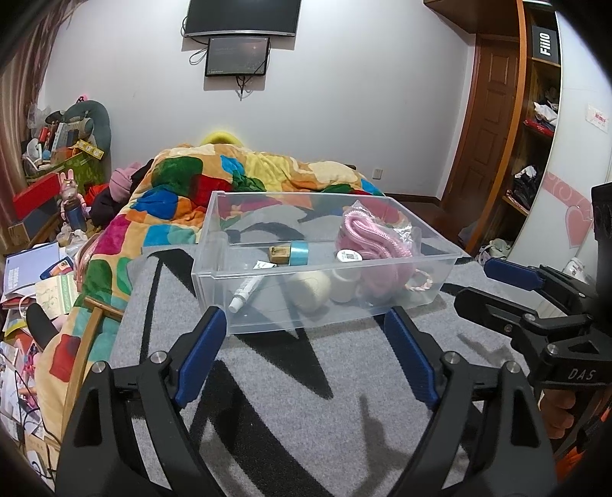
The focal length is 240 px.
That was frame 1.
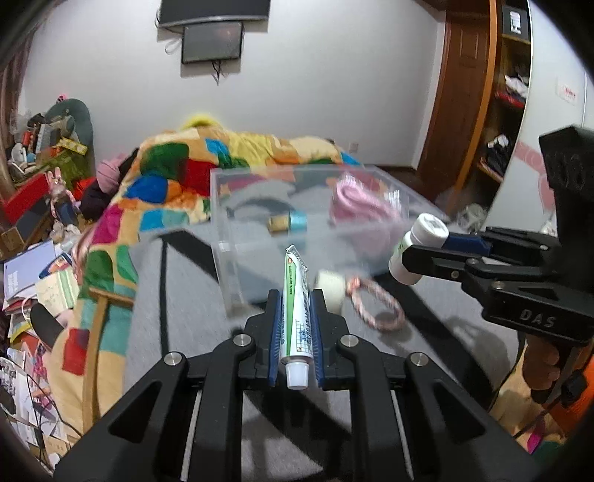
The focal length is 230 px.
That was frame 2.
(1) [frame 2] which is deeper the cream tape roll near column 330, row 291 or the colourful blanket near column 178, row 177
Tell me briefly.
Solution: Probably the colourful blanket.
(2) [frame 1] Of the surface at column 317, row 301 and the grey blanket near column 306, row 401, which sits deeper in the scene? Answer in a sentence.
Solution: The farther one is the surface at column 317, row 301.
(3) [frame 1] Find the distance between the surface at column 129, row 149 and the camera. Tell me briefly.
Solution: Estimated at 1.241 meters.
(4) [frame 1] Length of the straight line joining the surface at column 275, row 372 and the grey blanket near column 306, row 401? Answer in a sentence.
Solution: I get 0.034 meters.
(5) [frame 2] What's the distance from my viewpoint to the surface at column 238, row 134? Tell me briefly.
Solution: Looks like 0.793 meters.
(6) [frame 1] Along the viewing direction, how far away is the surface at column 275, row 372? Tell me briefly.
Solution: Roughly 0.165 meters.
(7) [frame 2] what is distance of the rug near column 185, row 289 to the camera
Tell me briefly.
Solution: 0.208 meters or so.
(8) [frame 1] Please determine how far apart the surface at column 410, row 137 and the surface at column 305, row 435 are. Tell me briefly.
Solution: About 2.238 meters, straight-line.
